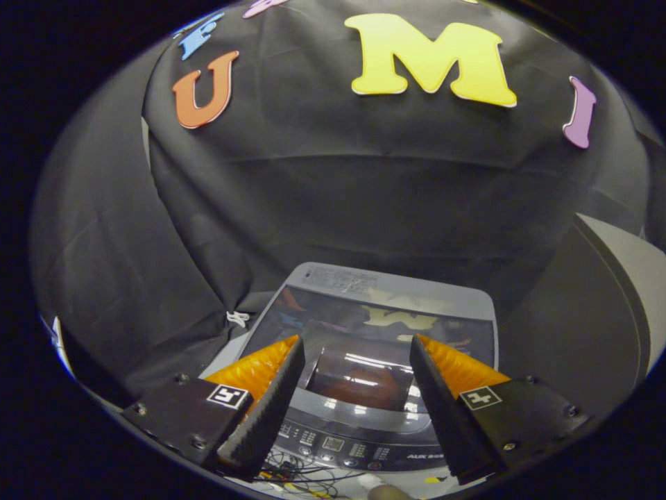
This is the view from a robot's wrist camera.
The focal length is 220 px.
The distance from the camera to the grey top-loading washing machine at 391,288 is 34.1 cm.
Between pixel 186,280 and pixel 293,282, the greater distance from the camera belongs to pixel 186,280.
Pixel 309,123 lies at roughly 46.8 cm from the camera.
